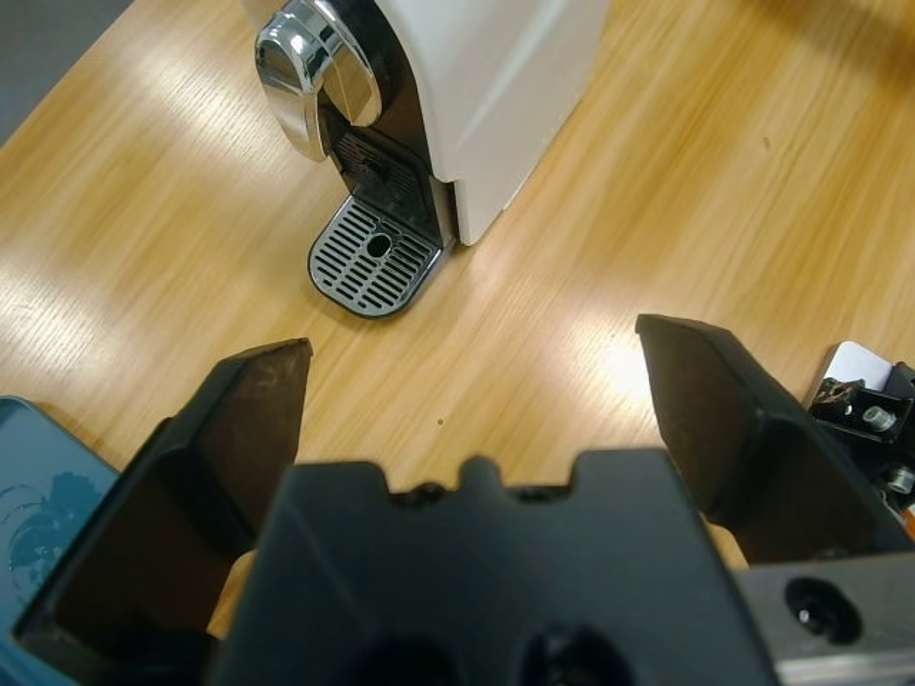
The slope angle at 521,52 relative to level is 87 degrees.
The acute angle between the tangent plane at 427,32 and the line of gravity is 27 degrees.
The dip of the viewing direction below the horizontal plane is 77 degrees.
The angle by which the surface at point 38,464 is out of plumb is 90 degrees.
